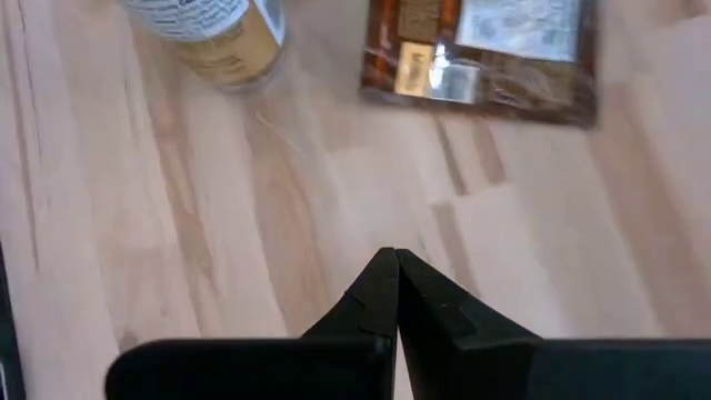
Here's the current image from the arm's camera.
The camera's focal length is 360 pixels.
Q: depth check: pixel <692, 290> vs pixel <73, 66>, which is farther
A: pixel <73, 66>
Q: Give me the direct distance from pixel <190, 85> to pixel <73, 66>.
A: about 7.2 centimeters
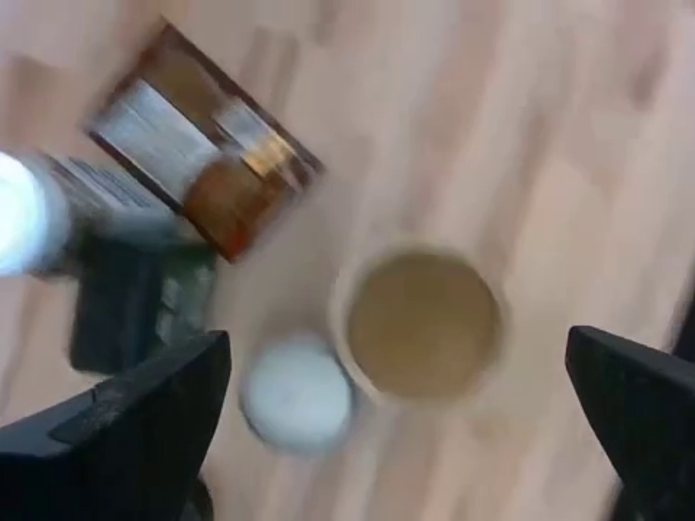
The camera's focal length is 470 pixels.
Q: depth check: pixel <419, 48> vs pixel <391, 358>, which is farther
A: pixel <419, 48>
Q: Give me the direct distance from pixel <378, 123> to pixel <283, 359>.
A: about 13.7 centimeters
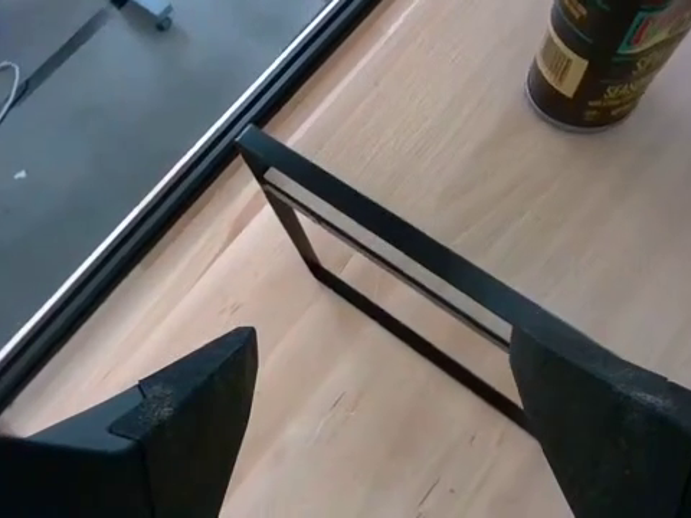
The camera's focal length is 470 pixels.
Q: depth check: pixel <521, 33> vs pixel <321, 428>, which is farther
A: pixel <321, 428>
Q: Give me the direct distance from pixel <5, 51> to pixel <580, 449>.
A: about 222.5 centimeters
